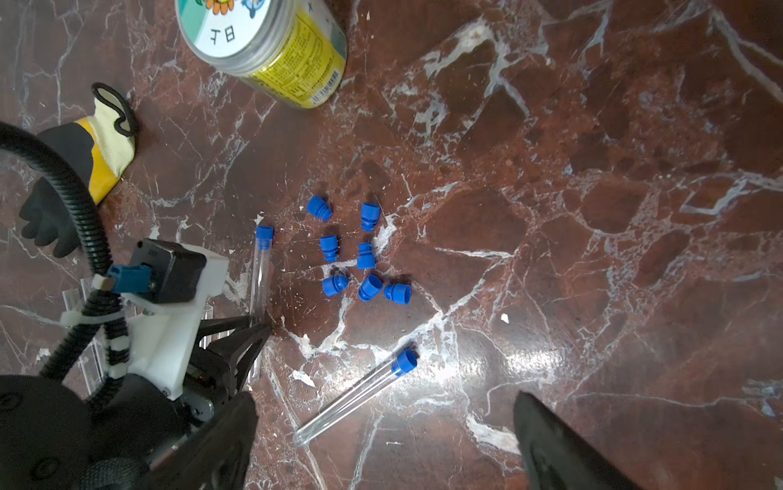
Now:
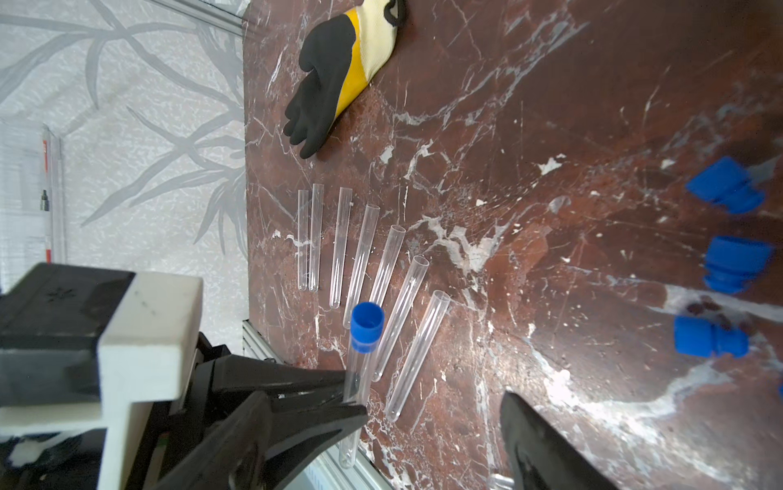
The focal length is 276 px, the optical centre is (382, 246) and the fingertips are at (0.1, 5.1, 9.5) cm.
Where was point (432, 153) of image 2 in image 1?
[190, 225]
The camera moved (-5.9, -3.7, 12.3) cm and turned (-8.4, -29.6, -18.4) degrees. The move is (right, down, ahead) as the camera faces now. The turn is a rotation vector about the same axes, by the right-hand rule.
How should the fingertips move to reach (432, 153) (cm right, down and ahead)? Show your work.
Same point in image 1: (190, 225)
Lens distortion: small
With the camera's turn undone = (190, 225) rotated by (8.4, 29.6, 18.4) degrees = (371, 160)
Disparity in x = 371 - 432 = -61 px
Pixels from centre = 371 - 382 = -11 px
Depth = (focal length · move right - pixels from centre · move ahead) / disparity = (276 · (-5.9) - (-11) · 12.3) / (-61) = (-1628.4 - (-135.3)) / (-61) = -1493.1 / (-61) = 24.5 cm
Right of the camera ≈ 4.5 cm
Down from the camera ≈ -7.7 cm
Offset = (right, down, depth) - fingertips = (4.5, -7.7, 24.5) - (0.1, 5.1, 9.5) = (4.4, -12.8, 15.0) cm
If I closed now, would that point be between the fingertips? no
